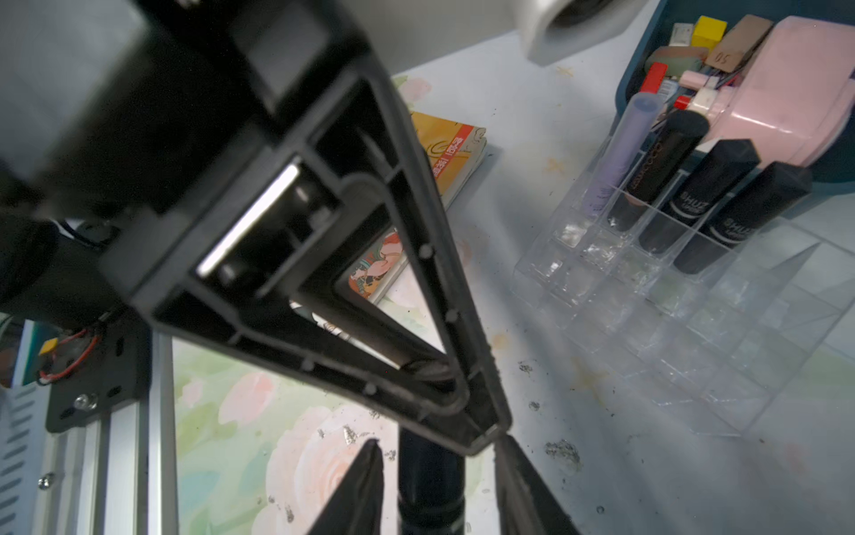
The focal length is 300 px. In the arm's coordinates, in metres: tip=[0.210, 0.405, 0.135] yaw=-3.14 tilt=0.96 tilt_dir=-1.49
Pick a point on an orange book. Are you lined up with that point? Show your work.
Orange book: at (452, 141)
Where the gripper would land if lowered straight down: (451, 450)
Gap right in the image ≈ 0.007 m
Gap up in the image ≈ 0.233 m
Image right, in the arm's axes = (cos(yaw), sin(yaw)) = (cos(-3.14), sin(-3.14)) = (-1.000, -0.002)
Image up, in the arm's axes = (-sin(yaw), cos(yaw)) = (0.002, -1.000)
Move = gap right × image right + gap up × image up = 0.007 × (-1.000, -0.002) + 0.233 × (0.002, -1.000) = (-0.007, -0.233) m
New position = tip + move = (0.210, 0.405) + (-0.007, -0.233) = (0.203, 0.172) m
Length of the move = √((-0.007)² + (-0.233)²) = 0.233 m
Lined up (within 0.02 m)? 0.233 ≥ 0.02, so no
